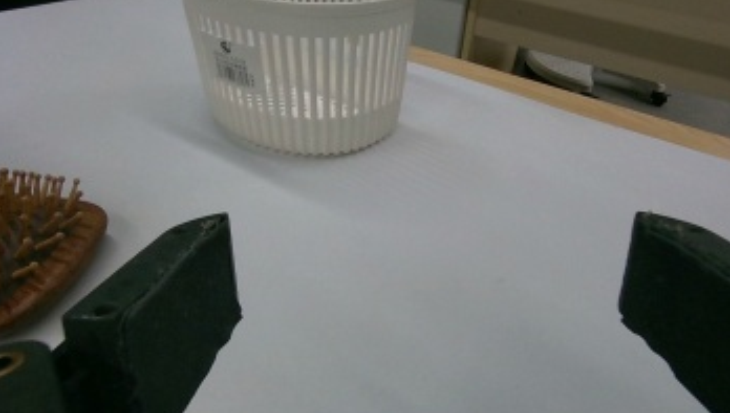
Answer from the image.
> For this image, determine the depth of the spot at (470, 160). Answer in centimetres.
31.5 cm
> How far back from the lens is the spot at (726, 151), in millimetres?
381 mm
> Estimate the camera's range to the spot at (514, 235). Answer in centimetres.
25.3 cm
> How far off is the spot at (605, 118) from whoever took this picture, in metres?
0.420 m
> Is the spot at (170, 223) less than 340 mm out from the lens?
yes
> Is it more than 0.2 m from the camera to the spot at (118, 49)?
yes
